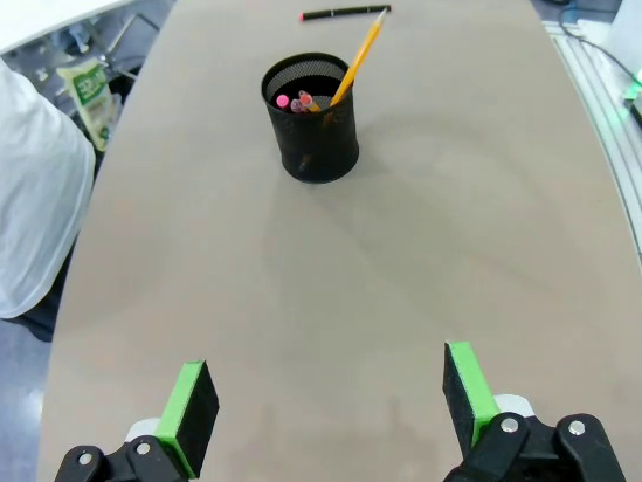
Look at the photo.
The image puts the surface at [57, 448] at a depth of 326 millimetres.
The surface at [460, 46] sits 500 millimetres from the camera.
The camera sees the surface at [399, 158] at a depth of 427 millimetres.
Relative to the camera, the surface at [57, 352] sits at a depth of 373 millimetres.
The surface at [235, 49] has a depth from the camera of 549 millimetres.
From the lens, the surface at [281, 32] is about 554 millimetres away.
